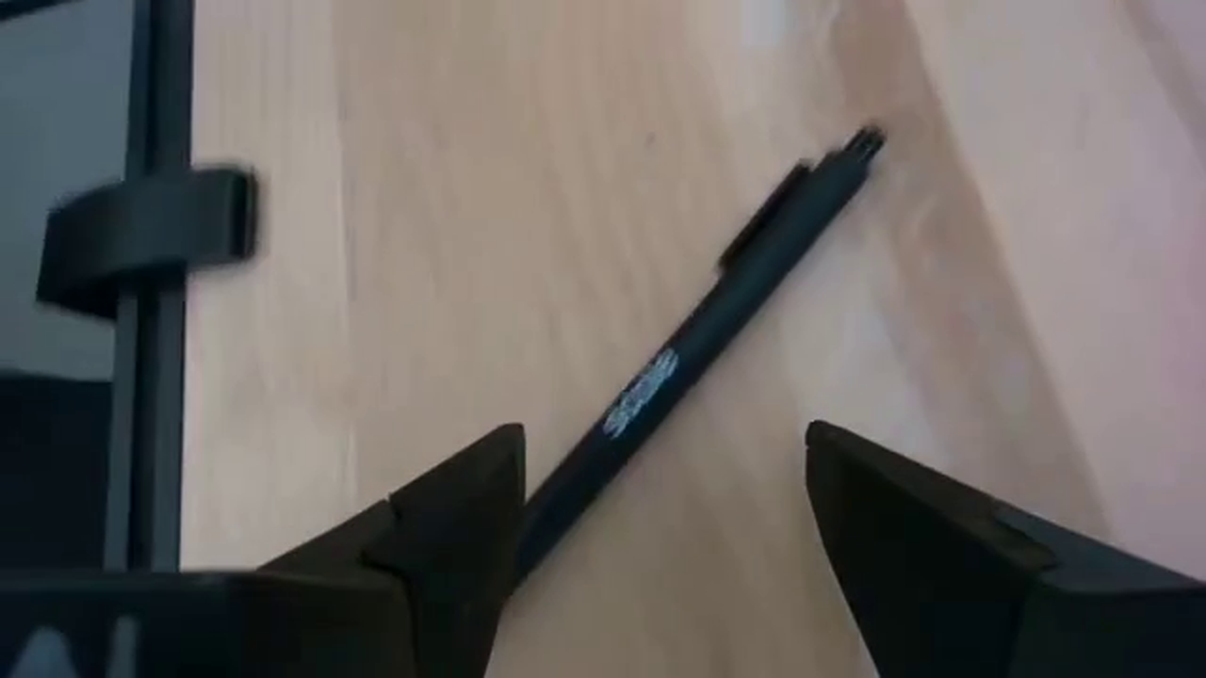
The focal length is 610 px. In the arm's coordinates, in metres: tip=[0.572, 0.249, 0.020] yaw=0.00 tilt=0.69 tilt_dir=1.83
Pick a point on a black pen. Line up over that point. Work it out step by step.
Black pen: at (701, 338)
Spot straight below the gripper: (672, 450)
Error right in the image: about 0.007 m
Error up in the image: about 0.020 m
Image right, in the arm's axes = (cos(yaw), sin(yaw)) = (cos(0.00), sin(0.00)) = (1.000, 0.000)
Image up, in the arm's axes = (-sin(yaw), cos(yaw)) = (0.000, 1.000)
Move = error right * image right + error up * image up = 0.007 * (1.000, 0.000) + 0.020 * (0.000, 1.000) = (0.007, 0.020) m
New position = tip + move = (0.572, 0.249) + (0.007, 0.020) = (0.579, 0.269) m
Distance to move = sqrt(0.007^2 + 0.020^2) = 0.021 m
Lined up before the move (within 0.02 m)? 0.021 >= 0.02, so no
